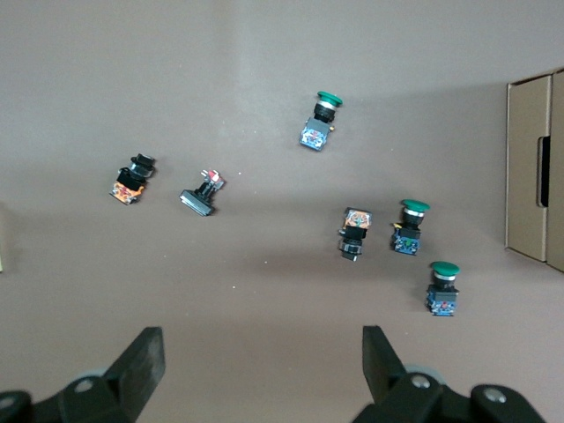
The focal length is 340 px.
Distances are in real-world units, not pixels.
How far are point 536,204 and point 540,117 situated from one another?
11.1cm

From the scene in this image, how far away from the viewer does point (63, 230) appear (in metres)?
0.552

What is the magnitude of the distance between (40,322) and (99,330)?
0.103 meters

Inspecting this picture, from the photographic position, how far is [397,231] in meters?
0.509

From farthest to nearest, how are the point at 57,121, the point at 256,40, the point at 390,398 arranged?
the point at 57,121
the point at 256,40
the point at 390,398

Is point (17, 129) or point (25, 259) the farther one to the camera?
point (25, 259)

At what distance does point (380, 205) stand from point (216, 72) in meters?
0.316

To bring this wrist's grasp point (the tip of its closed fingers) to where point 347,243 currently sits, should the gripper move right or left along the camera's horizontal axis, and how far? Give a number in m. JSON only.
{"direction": "right", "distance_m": 0.106}

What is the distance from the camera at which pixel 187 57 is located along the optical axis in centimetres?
49.8

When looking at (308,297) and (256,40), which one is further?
(308,297)

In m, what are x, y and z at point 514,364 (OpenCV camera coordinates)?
(0.379, 0.250, 0.556)

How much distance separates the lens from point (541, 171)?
43.3cm

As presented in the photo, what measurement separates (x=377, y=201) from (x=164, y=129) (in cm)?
34.3

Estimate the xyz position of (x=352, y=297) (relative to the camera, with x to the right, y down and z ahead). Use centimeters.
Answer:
(11.0, 13.6, 54.9)

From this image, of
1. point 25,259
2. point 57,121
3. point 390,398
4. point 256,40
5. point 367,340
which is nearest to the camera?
point 390,398

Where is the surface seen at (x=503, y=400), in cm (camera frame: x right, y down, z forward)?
(6.0, 5.1, 9.2)

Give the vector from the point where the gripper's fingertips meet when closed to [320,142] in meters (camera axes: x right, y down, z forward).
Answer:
(0.062, -0.160, 0.322)

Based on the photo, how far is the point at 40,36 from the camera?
50.2cm

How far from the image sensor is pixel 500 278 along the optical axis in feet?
1.749

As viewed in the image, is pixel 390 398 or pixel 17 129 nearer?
pixel 390 398

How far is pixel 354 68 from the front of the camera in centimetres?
49.1

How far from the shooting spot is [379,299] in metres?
0.547

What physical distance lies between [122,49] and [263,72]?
21.1 centimetres

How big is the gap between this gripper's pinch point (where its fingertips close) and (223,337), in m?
0.443

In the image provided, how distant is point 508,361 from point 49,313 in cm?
77.5

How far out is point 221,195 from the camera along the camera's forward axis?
530 mm

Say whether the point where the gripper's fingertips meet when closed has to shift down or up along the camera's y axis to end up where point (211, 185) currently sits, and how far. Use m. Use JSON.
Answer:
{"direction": "up", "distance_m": 0.101}
